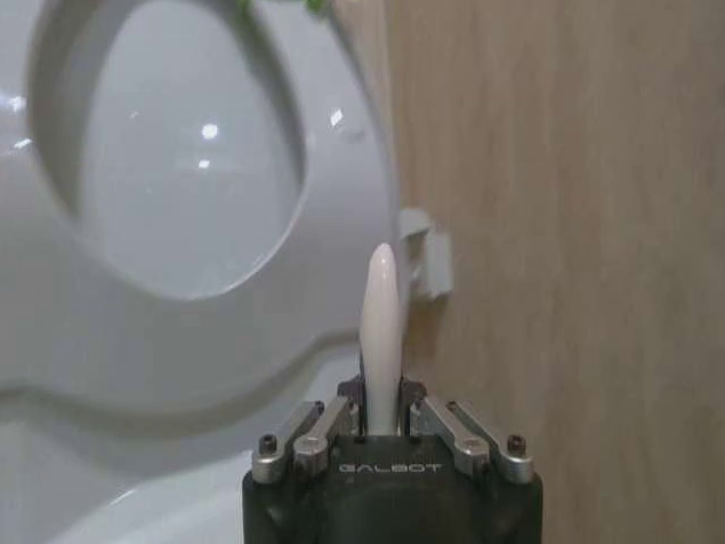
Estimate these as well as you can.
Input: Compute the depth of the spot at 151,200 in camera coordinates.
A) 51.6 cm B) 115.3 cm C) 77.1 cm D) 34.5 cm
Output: D
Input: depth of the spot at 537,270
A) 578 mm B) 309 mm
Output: A
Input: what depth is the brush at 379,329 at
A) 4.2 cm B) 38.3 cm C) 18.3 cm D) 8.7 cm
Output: C
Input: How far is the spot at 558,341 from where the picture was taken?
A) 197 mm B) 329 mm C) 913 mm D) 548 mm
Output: D
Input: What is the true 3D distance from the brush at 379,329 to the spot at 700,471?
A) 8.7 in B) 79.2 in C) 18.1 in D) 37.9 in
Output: C
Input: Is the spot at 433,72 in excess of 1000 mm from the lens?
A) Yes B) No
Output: B
